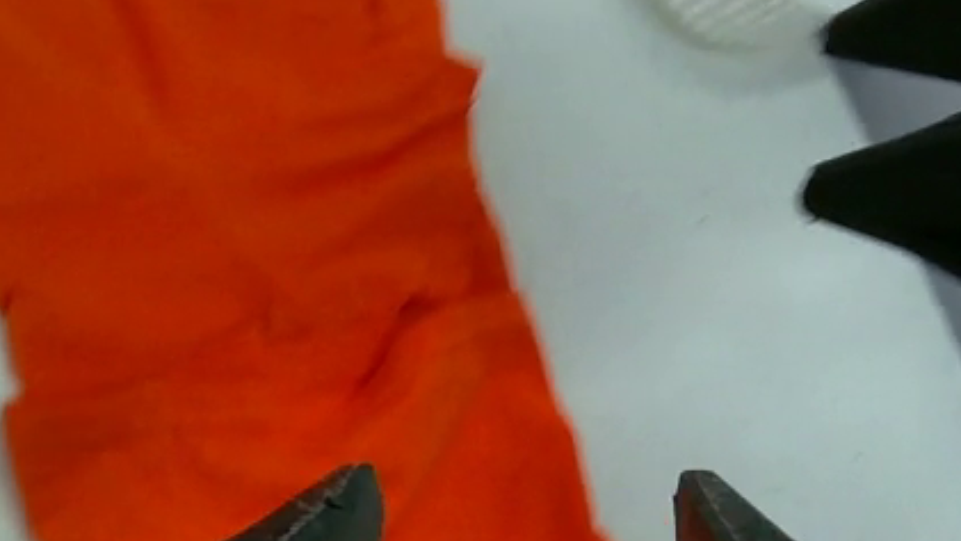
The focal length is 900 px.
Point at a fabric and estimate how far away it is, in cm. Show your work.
Pixel: (186, 117)
Endpoints: (17, 374), (487, 218)
Size in pixels = sqrt((487 - 17)^2 + (374 - 218)^2) = 495 px
Physical size: about 20.7 cm
Distance = focal length * physical size / size in pixels = 900 * 20.7 / 495 = 37.6 cm
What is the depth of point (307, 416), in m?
0.351
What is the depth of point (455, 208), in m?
0.416
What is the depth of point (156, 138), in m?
0.342
